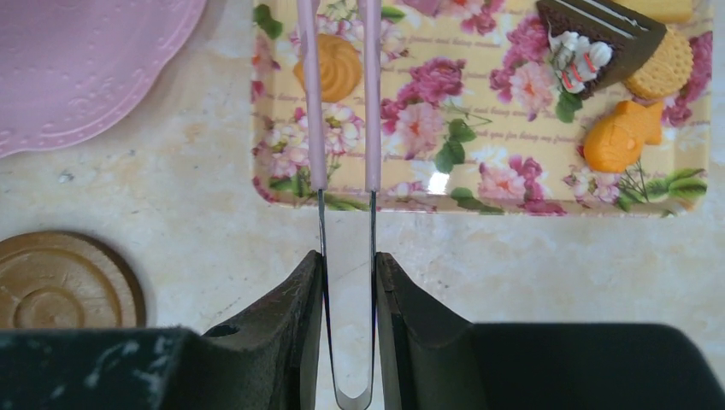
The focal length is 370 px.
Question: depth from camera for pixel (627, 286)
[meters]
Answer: About 0.254 m

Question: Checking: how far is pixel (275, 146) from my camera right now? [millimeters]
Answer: About 237 mm

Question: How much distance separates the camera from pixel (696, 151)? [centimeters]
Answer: About 24.3 cm

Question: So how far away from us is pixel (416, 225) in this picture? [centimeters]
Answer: About 24.5 cm

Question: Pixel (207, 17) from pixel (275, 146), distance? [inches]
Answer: About 3.7 in

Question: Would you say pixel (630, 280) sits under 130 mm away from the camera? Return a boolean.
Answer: False

